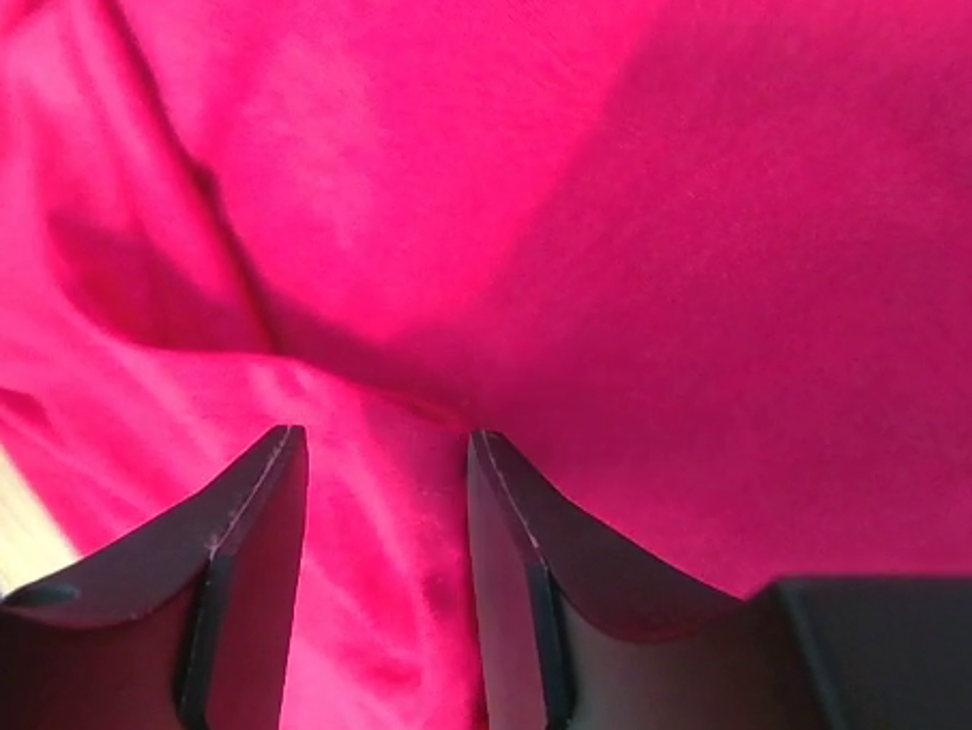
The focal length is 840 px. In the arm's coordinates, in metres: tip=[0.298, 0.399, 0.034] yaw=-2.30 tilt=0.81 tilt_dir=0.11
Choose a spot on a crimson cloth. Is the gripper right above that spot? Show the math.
Crimson cloth: pixel (640, 149)
Where the gripper would land: (406, 427)
Error right in the picture ≈ 0.037 m
Error up in the picture ≈ 0.053 m
Picture right, in the arm's axes = (cos(yaw), sin(yaw)) = (cos(-2.30), sin(-2.30)) = (-0.666, -0.746)
Picture up, in the arm's axes = (-sin(yaw), cos(yaw)) = (0.746, -0.666)
Move = error right × picture right + error up × picture up = 0.037 × (-0.666, -0.746) + 0.053 × (0.746, -0.666) = (0.015, -0.063) m
Goal = tip + move = (0.298, 0.399) + (0.015, -0.063) = (0.313, 0.336) m
Length of the move = √(0.015² + (-0.063)²) = 0.065 m
Lined up (within 0.02 m)? 0.065 ≥ 0.02, so no
